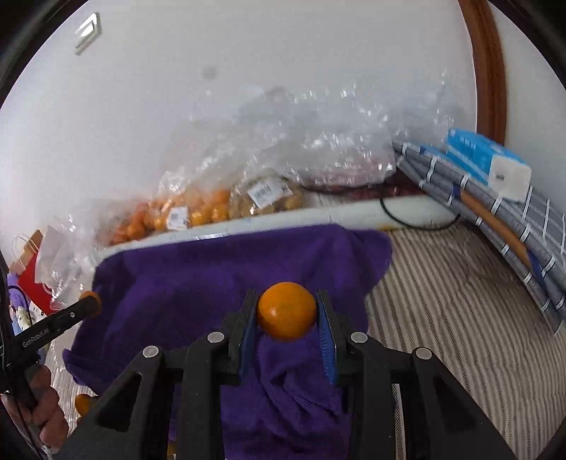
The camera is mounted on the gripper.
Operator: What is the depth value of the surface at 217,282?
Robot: 23.0 cm
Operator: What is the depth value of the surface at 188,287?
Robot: 23.4 cm
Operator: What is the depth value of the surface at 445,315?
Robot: 14.8 cm
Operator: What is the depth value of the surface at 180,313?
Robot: 20.8 cm
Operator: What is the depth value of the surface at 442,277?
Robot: 17.7 cm
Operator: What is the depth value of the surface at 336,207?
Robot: 24.5 cm
